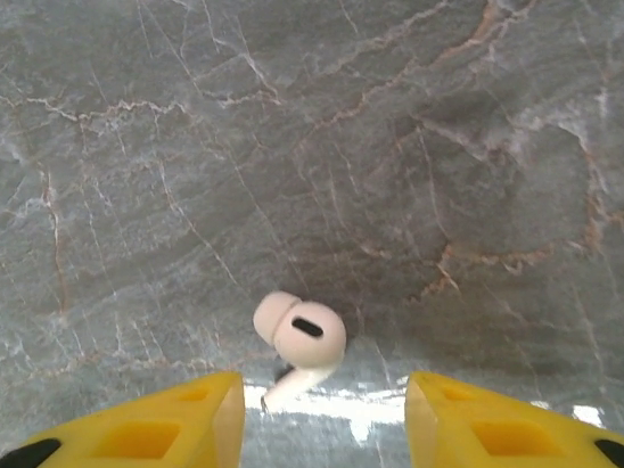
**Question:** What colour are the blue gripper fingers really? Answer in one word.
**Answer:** Yellow

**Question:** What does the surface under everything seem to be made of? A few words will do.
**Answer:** Veined grey marble or similar stone

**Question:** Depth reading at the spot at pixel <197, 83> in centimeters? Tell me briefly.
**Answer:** The spot at pixel <197, 83> appears at a camera distance of 10.8 centimeters.

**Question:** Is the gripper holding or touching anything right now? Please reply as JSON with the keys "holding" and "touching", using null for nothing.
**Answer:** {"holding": null, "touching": null}

